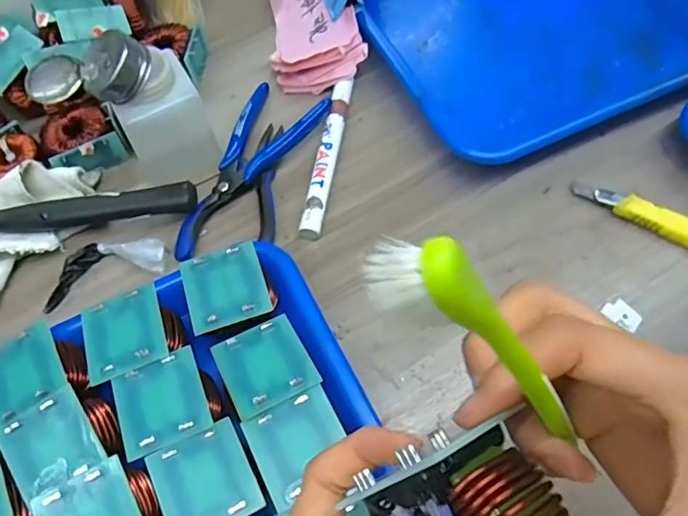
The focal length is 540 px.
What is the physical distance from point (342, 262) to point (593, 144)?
207mm

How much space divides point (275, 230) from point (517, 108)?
0.213 metres

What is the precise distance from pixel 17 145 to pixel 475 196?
0.337 meters

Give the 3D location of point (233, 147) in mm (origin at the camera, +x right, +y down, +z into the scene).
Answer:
(-81, -81, 392)

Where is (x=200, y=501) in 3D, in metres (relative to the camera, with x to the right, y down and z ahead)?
(-0.068, 0.115, 0.251)

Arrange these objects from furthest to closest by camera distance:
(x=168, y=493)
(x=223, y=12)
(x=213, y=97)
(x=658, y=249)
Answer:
(x=223, y=12)
(x=213, y=97)
(x=658, y=249)
(x=168, y=493)

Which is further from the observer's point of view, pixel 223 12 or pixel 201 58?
pixel 223 12

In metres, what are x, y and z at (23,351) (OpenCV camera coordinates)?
(-0.175, 0.051, 0.285)

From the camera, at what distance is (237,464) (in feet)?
0.850

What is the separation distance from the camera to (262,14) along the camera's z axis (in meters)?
0.496

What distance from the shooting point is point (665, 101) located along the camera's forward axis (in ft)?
1.407

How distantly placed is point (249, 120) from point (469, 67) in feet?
0.625

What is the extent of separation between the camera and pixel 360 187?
1.291 ft

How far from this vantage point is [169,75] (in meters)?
0.327

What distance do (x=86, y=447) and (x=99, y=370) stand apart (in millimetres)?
39

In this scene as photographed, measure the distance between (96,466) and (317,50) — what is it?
0.326 meters

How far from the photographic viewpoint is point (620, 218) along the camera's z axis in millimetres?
375

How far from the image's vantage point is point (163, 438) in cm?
26.2

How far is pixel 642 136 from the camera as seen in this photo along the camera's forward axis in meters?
0.413

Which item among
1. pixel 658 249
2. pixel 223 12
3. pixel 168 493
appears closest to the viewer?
pixel 168 493

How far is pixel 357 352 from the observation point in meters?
0.333

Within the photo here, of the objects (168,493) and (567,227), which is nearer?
(168,493)

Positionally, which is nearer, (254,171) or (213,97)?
(254,171)
